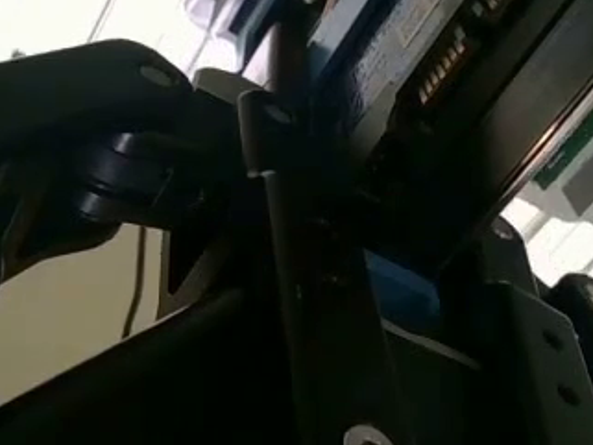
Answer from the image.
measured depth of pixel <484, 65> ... 3.9 in.
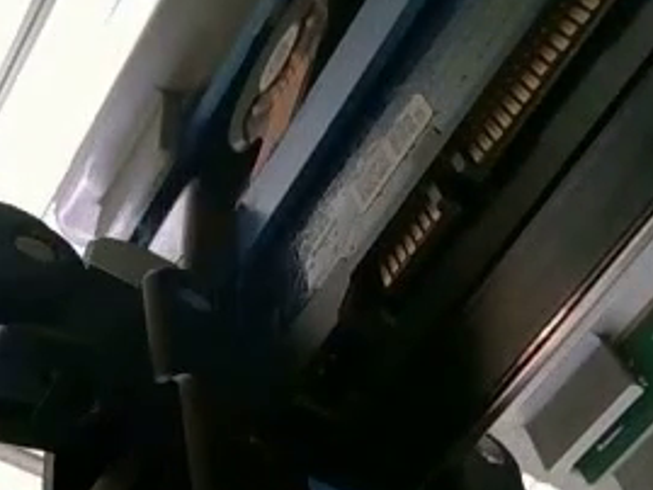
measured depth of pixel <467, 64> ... 4.1 in.
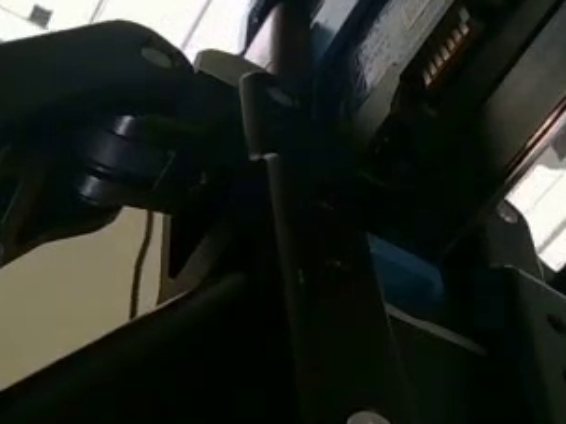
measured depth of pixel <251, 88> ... 4.4 in.
